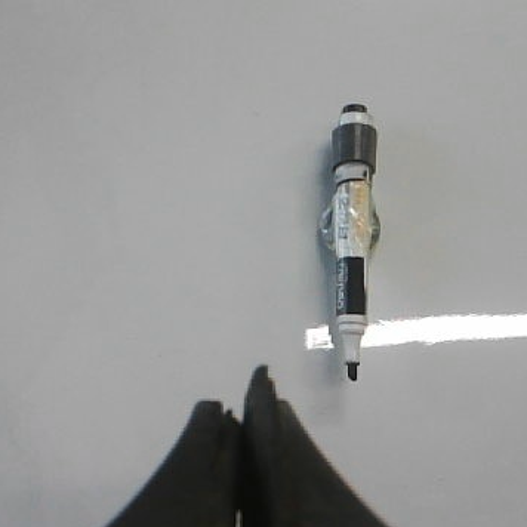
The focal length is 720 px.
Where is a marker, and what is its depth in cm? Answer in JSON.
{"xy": [351, 222], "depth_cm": 35.0}
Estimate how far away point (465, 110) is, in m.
0.38
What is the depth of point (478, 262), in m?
0.37
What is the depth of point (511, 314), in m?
0.36
